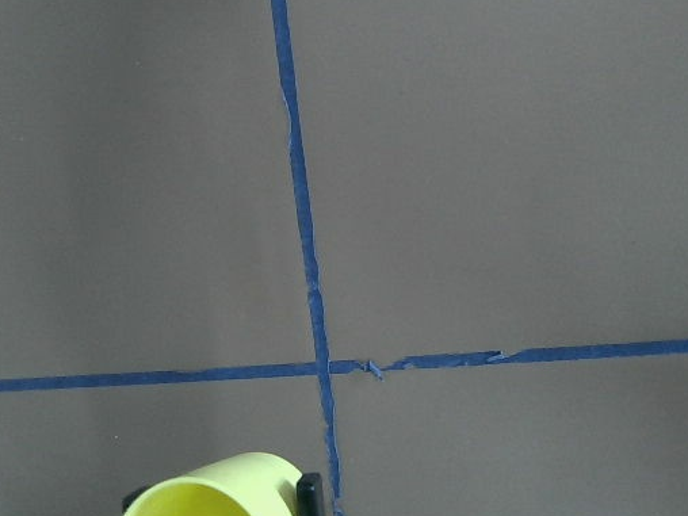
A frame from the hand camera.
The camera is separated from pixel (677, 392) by 17.2 in.
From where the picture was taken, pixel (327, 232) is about 17.1 in away.
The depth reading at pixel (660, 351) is 17.1 in.
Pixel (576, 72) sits 15.8 in from the camera.
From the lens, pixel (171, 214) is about 17.3 in away.
